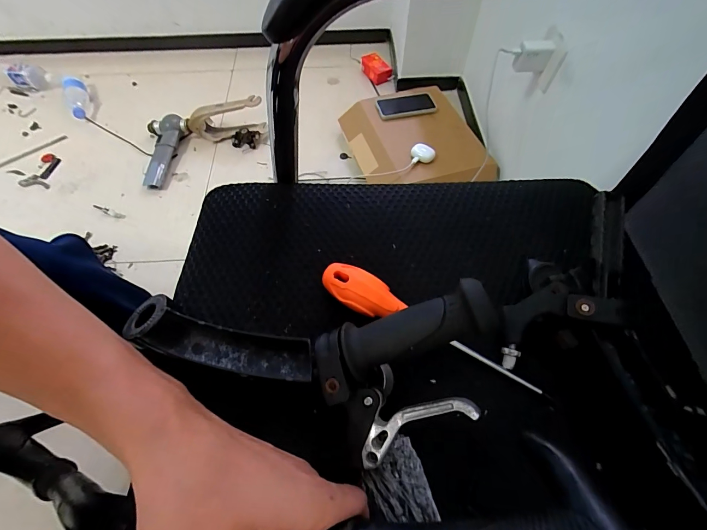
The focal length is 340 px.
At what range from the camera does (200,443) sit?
0.539ft

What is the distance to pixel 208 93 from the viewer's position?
1222mm

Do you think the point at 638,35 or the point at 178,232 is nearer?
the point at 638,35

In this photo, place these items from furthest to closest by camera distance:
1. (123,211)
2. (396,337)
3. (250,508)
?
(123,211), (396,337), (250,508)

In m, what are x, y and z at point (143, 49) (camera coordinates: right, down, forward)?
(-0.764, -0.783, 1.245)

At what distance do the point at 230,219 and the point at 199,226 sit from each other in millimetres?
31

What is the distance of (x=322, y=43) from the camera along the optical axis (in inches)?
50.57

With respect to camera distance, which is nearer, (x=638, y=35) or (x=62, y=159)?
(x=638, y=35)

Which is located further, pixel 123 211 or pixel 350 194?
pixel 123 211

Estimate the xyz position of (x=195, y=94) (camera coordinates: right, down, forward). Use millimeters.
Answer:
(-551, -593, 1190)

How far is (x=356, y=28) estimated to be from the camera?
1.234 metres

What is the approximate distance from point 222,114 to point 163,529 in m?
1.081

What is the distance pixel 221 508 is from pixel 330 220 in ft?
0.783

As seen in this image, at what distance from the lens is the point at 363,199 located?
1.147ft

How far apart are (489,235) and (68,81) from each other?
1440 millimetres

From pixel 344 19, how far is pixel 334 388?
137.0 centimetres

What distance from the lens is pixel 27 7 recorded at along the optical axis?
1.151m

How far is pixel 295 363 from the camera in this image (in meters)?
0.255

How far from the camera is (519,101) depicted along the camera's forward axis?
0.761 meters

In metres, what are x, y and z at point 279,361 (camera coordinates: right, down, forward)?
(-0.056, 0.073, 0.257)

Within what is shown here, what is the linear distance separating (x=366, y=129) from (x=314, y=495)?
94.9cm

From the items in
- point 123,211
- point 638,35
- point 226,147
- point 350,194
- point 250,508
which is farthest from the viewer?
point 226,147

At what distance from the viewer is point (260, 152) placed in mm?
1031
